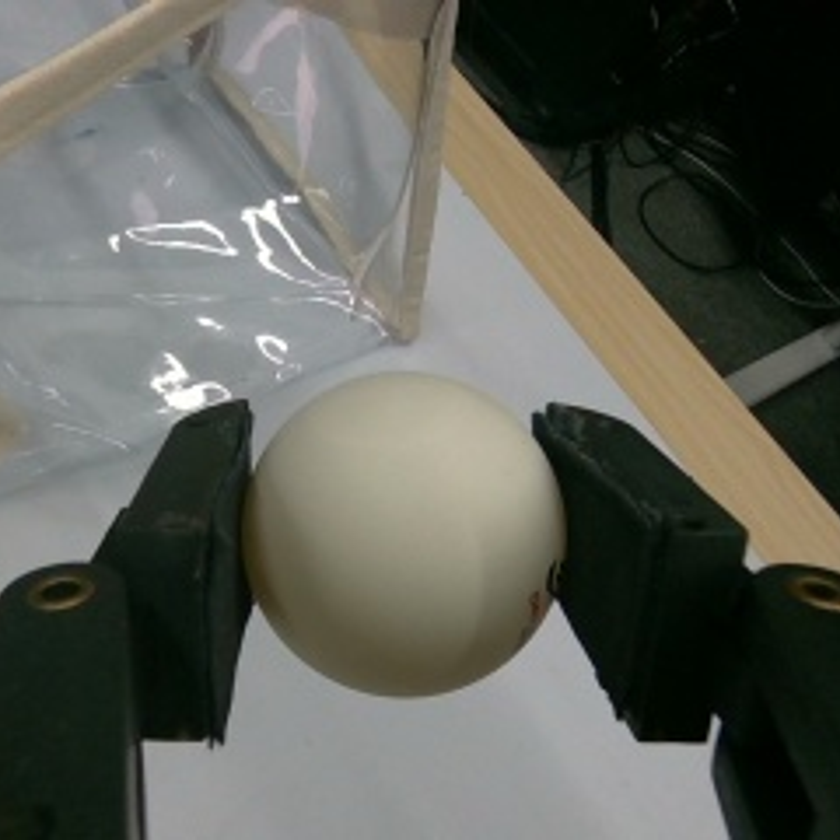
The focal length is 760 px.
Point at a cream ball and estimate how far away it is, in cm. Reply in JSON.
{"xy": [400, 526], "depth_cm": 8.1}
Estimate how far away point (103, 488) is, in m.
0.288
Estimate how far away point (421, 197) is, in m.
0.293
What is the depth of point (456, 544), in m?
0.081
